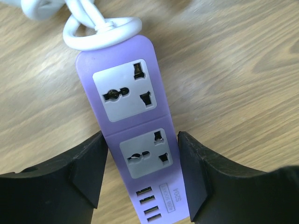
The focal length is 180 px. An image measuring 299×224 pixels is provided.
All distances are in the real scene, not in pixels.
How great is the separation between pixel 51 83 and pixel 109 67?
0.206ft

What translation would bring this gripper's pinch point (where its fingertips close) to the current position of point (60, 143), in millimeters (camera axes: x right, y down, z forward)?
(-73, 9, 9)

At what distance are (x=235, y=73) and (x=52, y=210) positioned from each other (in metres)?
0.16

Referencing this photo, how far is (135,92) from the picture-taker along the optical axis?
11.5 centimetres

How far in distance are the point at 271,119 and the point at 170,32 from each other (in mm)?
130

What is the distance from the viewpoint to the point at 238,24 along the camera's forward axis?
0.14m

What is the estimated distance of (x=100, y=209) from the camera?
189 mm

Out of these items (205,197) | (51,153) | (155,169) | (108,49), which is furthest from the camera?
(51,153)

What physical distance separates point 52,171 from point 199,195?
0.07 m

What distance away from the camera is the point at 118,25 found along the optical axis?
114 mm

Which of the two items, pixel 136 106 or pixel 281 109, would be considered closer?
pixel 136 106

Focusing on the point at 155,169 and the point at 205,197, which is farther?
the point at 155,169

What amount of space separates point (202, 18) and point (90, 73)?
0.10 meters

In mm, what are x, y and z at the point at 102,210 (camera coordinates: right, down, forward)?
(-50, 101, 190)

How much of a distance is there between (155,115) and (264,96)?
0.374 ft

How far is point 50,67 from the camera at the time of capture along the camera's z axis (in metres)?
0.14

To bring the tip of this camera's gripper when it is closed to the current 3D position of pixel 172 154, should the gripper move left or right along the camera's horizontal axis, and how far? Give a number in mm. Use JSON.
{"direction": "right", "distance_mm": 22}

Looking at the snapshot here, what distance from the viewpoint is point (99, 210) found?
0.622 feet

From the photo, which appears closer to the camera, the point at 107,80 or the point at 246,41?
the point at 107,80

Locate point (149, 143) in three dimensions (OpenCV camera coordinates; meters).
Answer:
(-0.001, 0.020, 0.129)

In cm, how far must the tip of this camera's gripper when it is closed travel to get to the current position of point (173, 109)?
3.5

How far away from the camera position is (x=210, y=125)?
0.17m

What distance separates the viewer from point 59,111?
0.15 meters

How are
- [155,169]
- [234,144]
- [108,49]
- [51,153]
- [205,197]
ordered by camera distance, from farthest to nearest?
1. [234,144]
2. [51,153]
3. [155,169]
4. [108,49]
5. [205,197]

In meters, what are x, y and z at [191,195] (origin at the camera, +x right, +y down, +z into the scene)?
(0.025, 0.049, 0.111)

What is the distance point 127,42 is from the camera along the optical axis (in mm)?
104

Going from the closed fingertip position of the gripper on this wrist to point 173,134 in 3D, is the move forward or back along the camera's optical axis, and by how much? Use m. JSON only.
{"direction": "back", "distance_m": 0.019}
